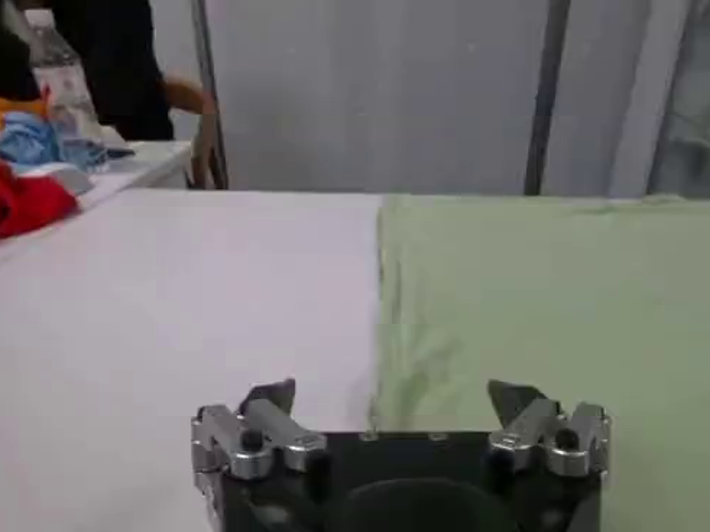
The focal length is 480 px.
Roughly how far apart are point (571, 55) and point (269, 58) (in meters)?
1.071

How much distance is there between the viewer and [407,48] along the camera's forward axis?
1.690 metres

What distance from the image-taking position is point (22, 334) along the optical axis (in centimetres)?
37.8

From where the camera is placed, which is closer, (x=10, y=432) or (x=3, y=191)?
(x=10, y=432)

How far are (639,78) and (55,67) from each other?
1.688 meters

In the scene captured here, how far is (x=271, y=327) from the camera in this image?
37.8cm

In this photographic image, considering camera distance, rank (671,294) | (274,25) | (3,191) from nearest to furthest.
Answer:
(671,294) → (3,191) → (274,25)

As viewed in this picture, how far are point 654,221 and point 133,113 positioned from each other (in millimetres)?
957

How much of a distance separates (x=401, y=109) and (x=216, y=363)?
5.255ft

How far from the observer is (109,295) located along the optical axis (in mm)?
426

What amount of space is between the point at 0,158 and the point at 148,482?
65.5cm

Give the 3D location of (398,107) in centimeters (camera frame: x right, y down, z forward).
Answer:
(16.2, -58.9, 178.0)

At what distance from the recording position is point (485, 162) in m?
1.828

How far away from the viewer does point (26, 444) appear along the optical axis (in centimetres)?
28.0

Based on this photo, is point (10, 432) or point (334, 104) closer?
point (10, 432)

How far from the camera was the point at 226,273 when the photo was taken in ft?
1.497

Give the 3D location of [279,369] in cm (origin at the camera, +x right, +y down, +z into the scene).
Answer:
(-5.2, 7.2, 33.4)

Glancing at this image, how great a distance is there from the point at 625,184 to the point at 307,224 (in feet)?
5.018

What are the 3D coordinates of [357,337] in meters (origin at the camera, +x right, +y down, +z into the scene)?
(0.002, 0.055, 0.364)

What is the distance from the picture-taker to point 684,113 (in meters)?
1.307

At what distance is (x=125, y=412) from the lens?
0.300 metres

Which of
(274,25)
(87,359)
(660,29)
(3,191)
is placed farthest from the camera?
(274,25)

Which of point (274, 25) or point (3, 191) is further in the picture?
point (274, 25)
